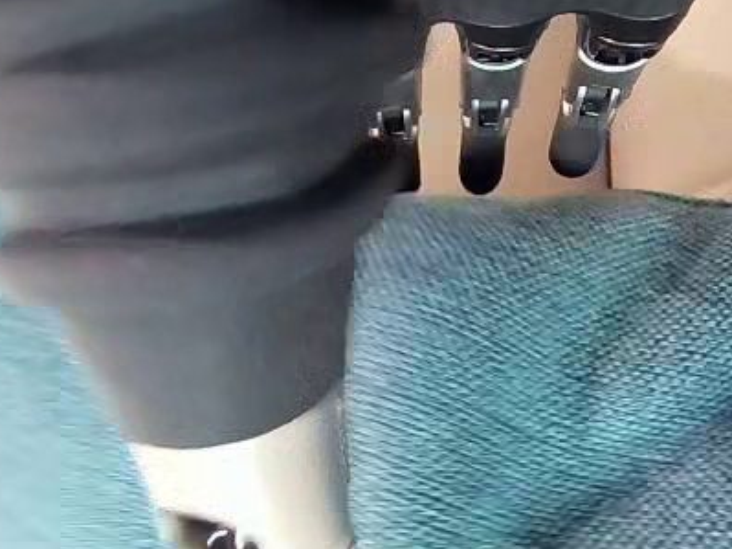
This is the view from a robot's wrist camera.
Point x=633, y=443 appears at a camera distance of 7.7 centimeters.
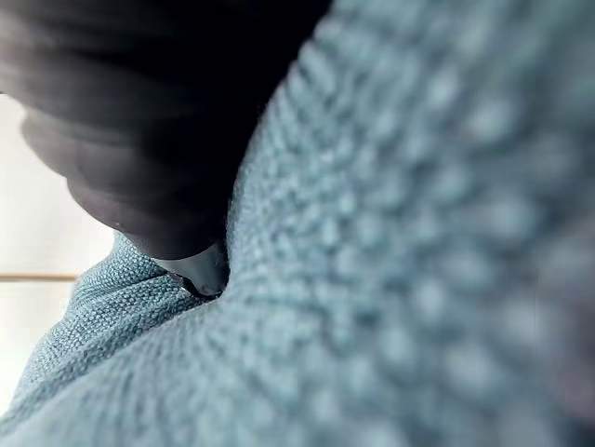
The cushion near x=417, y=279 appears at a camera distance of 5.1 centimeters.
